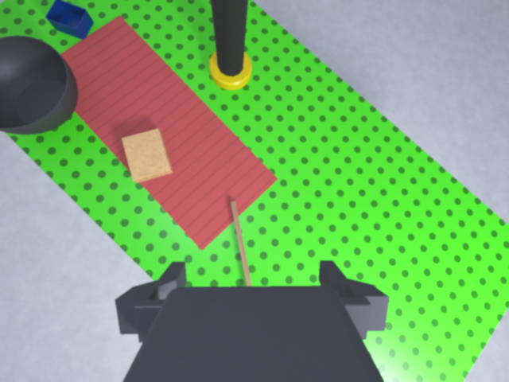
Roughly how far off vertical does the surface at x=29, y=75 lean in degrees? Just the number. 42
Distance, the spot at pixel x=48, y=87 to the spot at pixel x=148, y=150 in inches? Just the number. 9
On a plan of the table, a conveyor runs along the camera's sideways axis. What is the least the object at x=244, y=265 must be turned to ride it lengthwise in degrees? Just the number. 78
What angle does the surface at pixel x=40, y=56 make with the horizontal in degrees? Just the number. 66
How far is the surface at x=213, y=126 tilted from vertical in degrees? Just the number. 90
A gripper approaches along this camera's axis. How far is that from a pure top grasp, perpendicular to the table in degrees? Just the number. 11
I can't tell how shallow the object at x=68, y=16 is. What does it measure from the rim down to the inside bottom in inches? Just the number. 1
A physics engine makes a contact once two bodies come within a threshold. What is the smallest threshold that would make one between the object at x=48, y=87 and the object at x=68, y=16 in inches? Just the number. 3
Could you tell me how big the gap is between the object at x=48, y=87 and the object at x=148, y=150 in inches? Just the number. 4
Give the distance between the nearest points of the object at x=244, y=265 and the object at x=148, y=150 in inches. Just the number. 5
